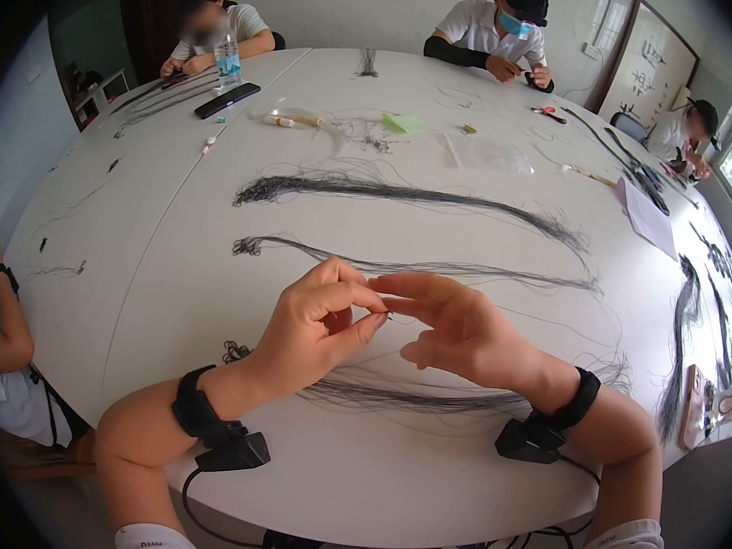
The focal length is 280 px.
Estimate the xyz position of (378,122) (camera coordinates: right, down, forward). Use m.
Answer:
(0.019, -0.269, 0.443)

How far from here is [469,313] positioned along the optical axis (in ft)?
0.624

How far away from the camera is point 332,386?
24.8 cm

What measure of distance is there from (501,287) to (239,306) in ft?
0.977

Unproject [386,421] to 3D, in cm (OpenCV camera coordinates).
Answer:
(1.8, 13.6, 23.4)

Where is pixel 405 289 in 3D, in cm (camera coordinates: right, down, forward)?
(3.1, 1.2, 22.0)

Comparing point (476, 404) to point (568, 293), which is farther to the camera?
point (568, 293)

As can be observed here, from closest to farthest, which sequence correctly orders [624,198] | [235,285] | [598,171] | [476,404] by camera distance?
1. [476,404]
2. [235,285]
3. [624,198]
4. [598,171]

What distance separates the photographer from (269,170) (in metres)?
0.377

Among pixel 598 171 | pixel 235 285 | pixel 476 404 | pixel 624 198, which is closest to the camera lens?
pixel 476 404

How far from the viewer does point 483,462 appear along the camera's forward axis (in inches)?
8.13

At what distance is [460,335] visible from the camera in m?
0.195

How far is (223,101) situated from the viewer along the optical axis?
53.4cm

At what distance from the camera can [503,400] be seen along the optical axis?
240 millimetres

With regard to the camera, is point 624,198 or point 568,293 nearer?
point 568,293

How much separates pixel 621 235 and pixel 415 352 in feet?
1.612

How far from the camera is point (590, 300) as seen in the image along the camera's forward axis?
0.295 m

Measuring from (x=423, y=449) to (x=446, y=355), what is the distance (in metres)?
0.111

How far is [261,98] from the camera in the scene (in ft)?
1.732

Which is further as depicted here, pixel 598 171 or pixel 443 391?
pixel 598 171

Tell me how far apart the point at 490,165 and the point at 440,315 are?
31.2 cm

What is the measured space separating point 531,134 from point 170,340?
74.1cm

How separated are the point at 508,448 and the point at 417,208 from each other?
293 millimetres
